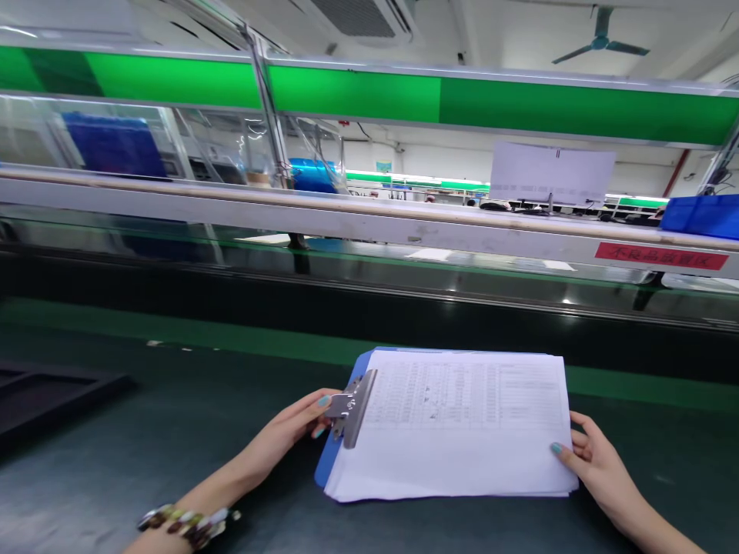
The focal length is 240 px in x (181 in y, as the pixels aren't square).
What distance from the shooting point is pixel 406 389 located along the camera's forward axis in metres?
0.38

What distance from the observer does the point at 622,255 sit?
0.22 m

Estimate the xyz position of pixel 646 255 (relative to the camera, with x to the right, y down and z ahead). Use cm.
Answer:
(35.2, -3.9, 20.7)

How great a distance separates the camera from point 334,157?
3211mm

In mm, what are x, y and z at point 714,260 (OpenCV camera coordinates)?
(435, -29, 165)

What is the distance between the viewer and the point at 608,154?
0.64 metres

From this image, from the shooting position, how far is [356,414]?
0.38 metres

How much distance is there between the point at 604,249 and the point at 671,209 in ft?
1.37

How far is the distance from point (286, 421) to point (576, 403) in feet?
1.56

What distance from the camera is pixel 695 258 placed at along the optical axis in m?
0.18

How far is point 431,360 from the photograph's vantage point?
389mm

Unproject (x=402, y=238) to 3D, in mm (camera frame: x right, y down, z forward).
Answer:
(44, -75, 365)

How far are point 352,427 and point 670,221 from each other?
2.692 ft

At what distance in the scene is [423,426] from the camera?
34.0cm

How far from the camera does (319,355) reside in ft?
2.24

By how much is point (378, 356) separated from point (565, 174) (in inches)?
39.37
